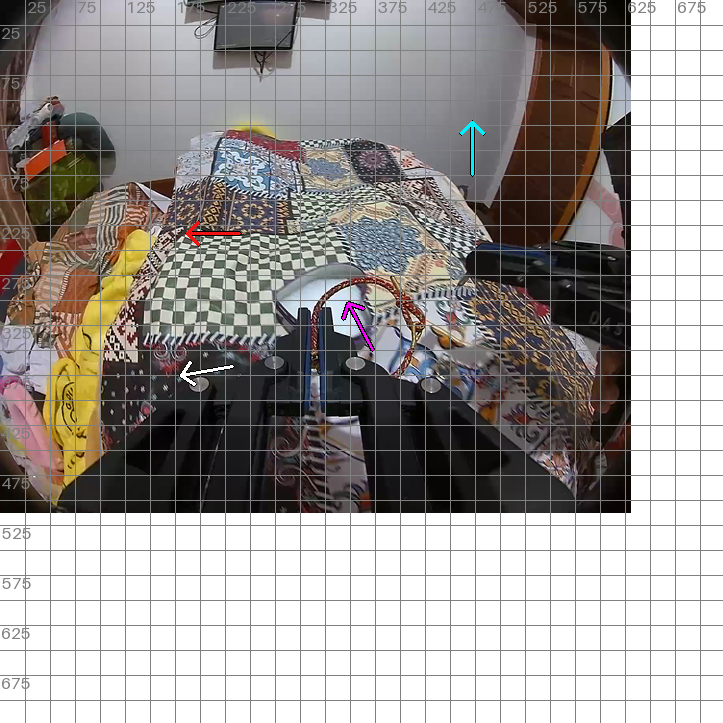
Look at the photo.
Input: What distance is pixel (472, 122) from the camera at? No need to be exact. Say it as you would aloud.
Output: one hundred thirty-one centimetres
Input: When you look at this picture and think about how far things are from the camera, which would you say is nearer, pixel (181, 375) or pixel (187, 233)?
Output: pixel (181, 375)
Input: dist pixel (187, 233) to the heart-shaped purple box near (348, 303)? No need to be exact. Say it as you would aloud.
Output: twenty-six centimetres
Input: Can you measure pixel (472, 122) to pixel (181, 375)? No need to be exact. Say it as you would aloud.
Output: two hundred two centimetres
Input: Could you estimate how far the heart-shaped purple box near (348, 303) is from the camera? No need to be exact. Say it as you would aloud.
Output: twenty-four centimetres
